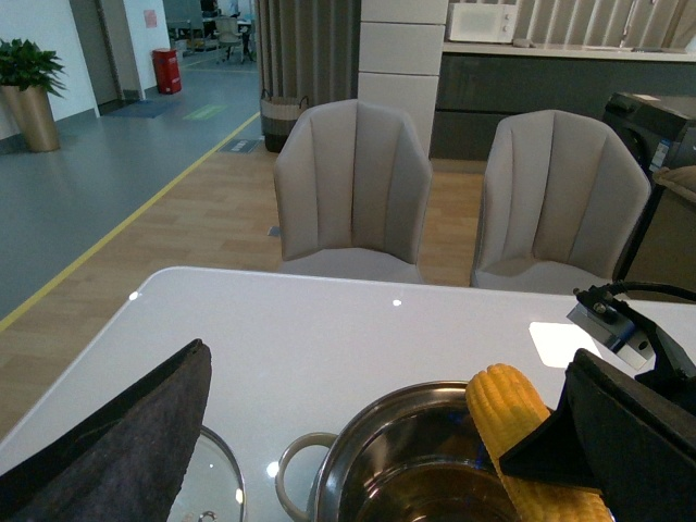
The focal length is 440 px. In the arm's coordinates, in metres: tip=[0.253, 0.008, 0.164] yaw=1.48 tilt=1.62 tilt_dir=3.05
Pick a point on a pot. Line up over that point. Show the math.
Pot: pixel (413, 457)
Going straight down, the gripper lands: below the image
Error right in the image ≈ 0.059 m
Error up in the image ≈ 0.186 m
Image right, in the arm's axes = (cos(yaw), sin(yaw)) = (cos(1.48), sin(1.48)) = (0.091, 0.996)
Image up, in the arm's axes = (-sin(yaw), cos(yaw)) = (-0.996, 0.091)
Move = error right · image right + error up · image up = 0.059 · (0.091, 0.996) + 0.186 · (-0.996, 0.091) = (-0.180, 0.076) m
New position = tip + move = (0.253, 0.008) + (-0.180, 0.076) = (0.073, 0.084) m
Distance to move = √((-0.180)² + 0.076²) = 0.195 m
Already lined up (within 0.02 m)? 0.195 ≥ 0.02, so no
